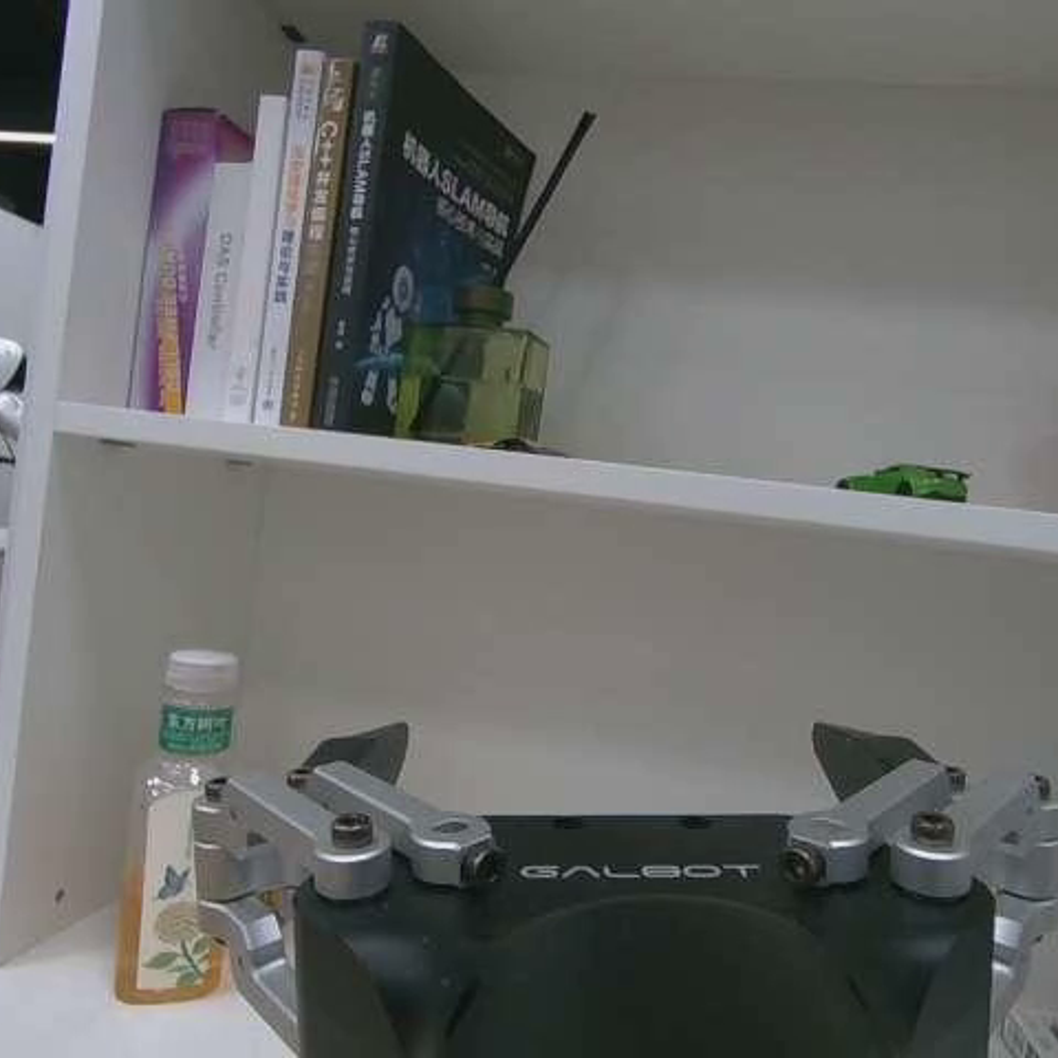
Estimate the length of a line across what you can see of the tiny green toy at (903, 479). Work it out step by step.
True span ~ 6.4 cm
Edges: (857, 475), (969, 487)
Span in the image = sqrt((969 - 857)**2 + (487 - 475)**2) = 113 px
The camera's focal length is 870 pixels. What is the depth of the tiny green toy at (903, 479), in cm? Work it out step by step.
Depth = focal length * true span / span in the image = 870 * 6.4 / 113 = 49.3 cm
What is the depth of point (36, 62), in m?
5.63
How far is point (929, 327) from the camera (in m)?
0.64
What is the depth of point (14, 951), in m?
0.53
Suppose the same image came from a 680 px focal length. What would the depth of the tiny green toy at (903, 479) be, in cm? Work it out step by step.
Depth = focal length * true span / span in the image = 680 * 6.4 / 113 = 38.5 cm
